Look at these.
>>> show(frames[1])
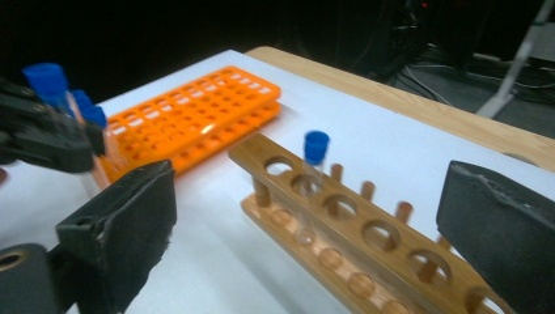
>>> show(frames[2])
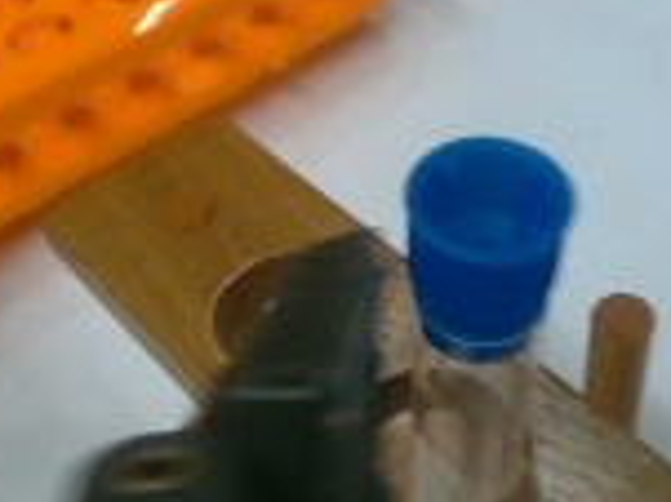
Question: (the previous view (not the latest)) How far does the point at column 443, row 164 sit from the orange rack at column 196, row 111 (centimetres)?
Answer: 30.4 cm

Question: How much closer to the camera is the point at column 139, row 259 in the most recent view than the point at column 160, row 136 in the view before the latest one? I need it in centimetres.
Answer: 18.1 cm

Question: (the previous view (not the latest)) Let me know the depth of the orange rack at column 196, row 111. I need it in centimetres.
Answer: 36.5 cm

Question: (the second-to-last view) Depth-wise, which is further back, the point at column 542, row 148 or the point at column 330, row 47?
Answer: the point at column 330, row 47

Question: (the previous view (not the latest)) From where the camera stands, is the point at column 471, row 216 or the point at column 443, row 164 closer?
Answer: the point at column 471, row 216

